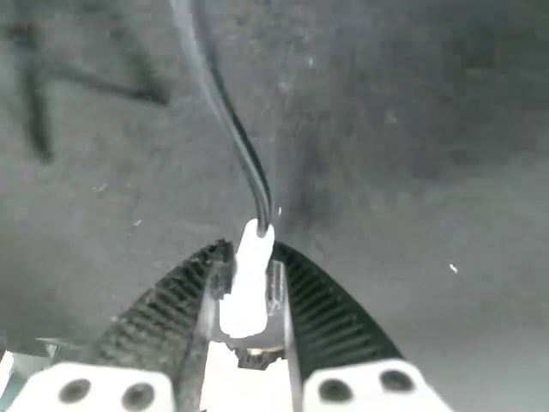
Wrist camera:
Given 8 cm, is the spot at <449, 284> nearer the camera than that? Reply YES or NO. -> NO
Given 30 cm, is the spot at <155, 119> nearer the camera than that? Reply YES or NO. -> YES
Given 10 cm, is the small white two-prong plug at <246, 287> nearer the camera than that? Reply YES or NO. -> NO
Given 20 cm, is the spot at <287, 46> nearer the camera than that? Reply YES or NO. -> YES
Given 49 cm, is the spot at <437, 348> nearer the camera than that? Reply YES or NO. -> YES
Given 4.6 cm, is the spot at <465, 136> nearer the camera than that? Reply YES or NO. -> NO
